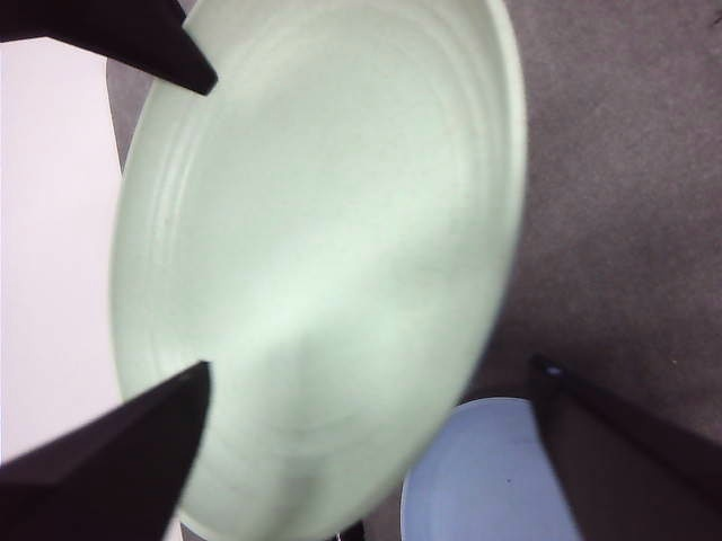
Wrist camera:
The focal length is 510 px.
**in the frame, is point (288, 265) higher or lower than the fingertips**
Higher

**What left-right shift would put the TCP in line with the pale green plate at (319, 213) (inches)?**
0.7 inches left

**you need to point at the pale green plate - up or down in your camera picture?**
Up

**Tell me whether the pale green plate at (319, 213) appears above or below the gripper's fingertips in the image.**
Above

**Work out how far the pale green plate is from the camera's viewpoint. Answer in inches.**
6.9 inches

